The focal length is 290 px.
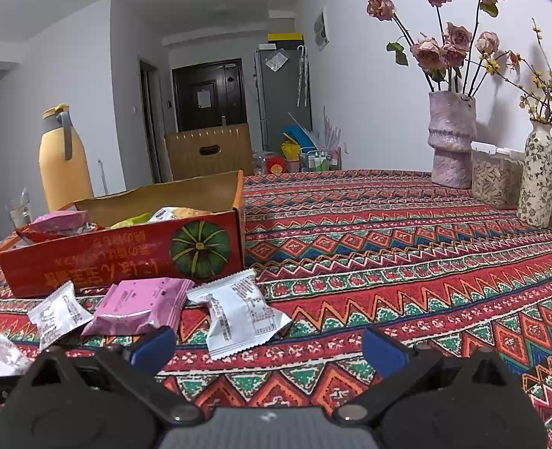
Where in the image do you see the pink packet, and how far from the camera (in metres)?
[142, 305], 0.206 metres

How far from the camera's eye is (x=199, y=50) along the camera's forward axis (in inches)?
162.07

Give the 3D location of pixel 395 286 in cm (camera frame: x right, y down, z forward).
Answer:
(11.0, 5.4, 24.2)

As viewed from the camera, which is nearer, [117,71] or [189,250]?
[189,250]

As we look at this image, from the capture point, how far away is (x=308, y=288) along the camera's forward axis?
0.253 meters

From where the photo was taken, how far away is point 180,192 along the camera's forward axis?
0.461 metres

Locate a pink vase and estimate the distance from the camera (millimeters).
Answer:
(451, 138), 568 millimeters

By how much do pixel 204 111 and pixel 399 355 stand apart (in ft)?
16.603

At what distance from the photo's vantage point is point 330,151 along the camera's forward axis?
7.067 ft

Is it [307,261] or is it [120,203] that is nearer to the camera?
[307,261]

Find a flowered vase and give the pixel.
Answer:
[537, 176]

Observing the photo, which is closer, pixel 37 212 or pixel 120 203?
pixel 120 203

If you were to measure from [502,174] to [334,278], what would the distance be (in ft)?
1.482

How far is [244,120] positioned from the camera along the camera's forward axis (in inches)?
184.64

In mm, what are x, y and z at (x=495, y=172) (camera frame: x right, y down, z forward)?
(435, -121, 442)

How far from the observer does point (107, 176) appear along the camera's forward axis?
2.602 metres

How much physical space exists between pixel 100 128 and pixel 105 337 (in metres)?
2.985

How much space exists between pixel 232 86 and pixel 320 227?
4779mm

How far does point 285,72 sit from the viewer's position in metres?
2.836

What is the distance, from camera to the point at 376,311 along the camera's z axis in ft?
0.693
